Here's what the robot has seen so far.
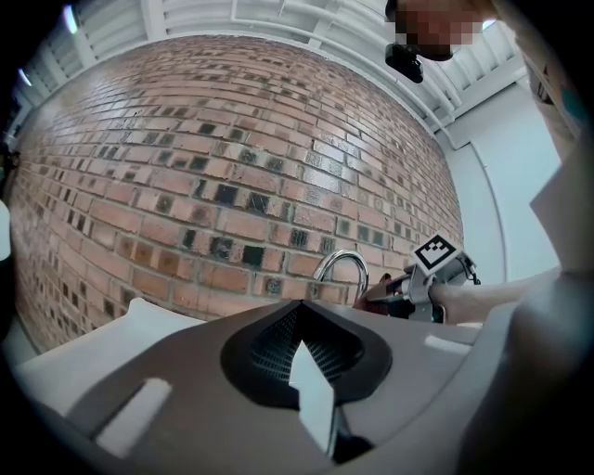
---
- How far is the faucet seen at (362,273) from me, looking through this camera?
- Estimated at 296 mm.
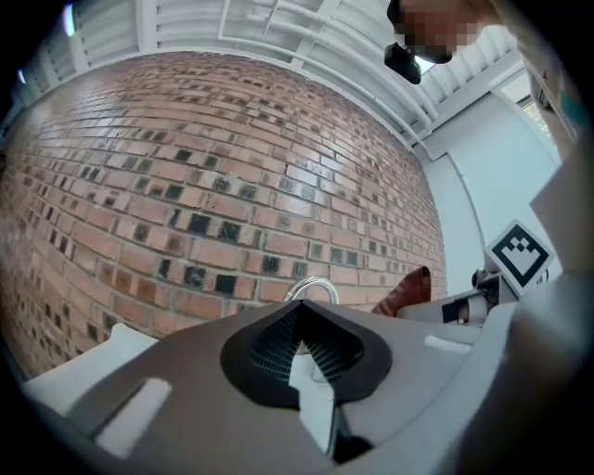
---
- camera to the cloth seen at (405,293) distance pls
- Estimated at 152 mm.
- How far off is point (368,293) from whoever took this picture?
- 452 mm.
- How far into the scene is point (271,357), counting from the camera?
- 68 mm or so.
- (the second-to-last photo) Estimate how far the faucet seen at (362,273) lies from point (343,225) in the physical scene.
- It's about 149 mm.
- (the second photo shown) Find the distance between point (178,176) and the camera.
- Point (178,176) sits about 294 mm away.
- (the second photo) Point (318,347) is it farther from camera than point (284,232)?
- no
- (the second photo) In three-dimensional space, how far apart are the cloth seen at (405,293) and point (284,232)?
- About 303 mm apart.
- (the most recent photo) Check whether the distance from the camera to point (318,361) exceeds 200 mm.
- no
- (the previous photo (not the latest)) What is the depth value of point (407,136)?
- The camera is 658 mm from point (407,136).
